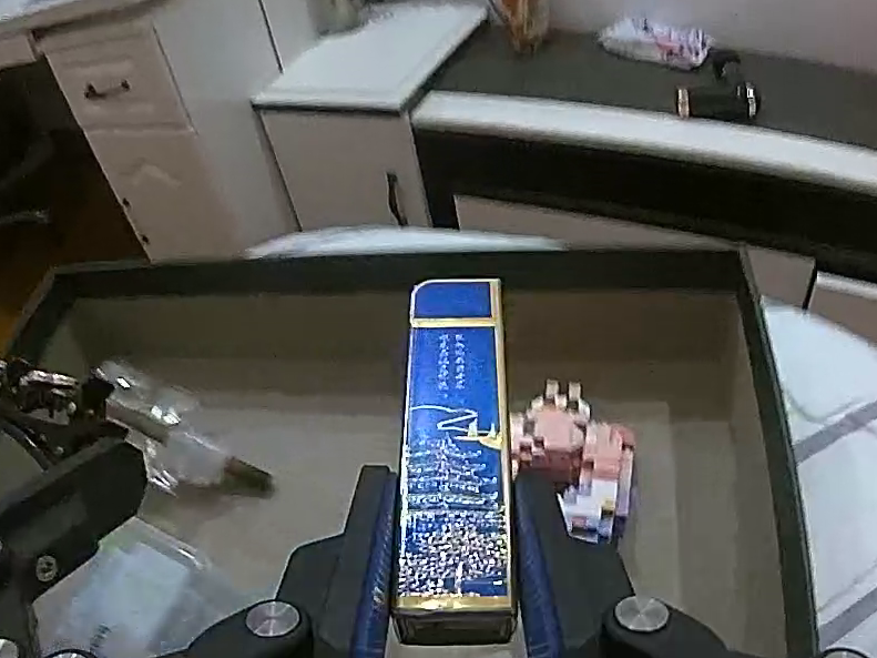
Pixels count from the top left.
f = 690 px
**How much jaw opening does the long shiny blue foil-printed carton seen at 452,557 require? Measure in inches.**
About 0.7 inches.

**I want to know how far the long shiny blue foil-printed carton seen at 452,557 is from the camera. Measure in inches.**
About 3.9 inches.

